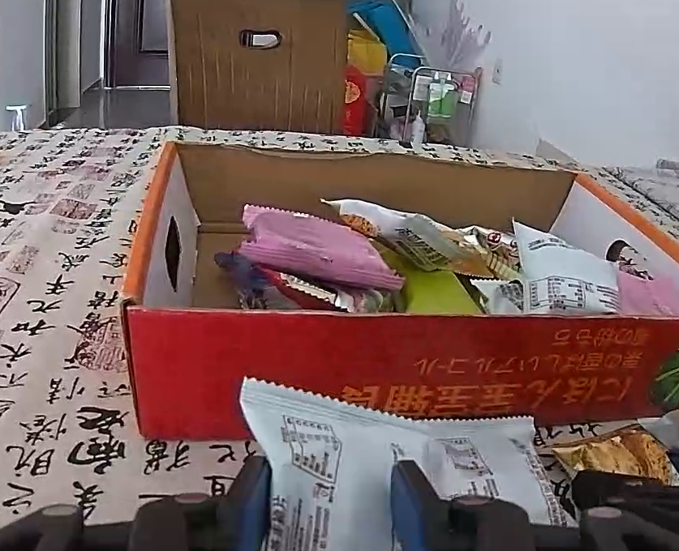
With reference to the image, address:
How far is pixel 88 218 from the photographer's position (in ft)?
1.49

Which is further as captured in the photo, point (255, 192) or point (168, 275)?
point (255, 192)

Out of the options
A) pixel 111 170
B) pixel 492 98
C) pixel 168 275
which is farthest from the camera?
pixel 492 98

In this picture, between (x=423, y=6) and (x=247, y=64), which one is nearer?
(x=247, y=64)

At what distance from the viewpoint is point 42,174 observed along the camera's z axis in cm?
53.4

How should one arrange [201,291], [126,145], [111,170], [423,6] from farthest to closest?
[423,6] > [126,145] > [111,170] > [201,291]

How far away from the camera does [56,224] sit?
0.43 metres

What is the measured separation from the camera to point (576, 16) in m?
1.47

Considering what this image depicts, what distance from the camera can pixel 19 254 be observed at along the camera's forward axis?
38.2 centimetres

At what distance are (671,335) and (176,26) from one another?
1089 millimetres

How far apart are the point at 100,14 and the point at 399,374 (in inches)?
186.29

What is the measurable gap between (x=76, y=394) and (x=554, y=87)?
5.394 ft

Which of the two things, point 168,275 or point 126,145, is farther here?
point 126,145

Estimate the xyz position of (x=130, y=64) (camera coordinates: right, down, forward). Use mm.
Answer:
(-1622, -1677, 4360)

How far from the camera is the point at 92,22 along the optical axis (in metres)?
3.84

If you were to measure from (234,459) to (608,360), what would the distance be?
0.18 m

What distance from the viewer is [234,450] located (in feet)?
0.83

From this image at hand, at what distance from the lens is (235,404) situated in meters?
0.25

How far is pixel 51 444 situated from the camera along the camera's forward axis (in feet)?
0.78

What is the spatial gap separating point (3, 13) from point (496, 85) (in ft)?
7.19

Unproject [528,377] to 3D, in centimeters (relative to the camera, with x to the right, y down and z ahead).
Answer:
(8.7, 4.6, 26.6)

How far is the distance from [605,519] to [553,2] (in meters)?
1.82

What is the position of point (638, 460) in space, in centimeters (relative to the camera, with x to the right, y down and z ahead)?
(13.5, 8.1, 24.1)
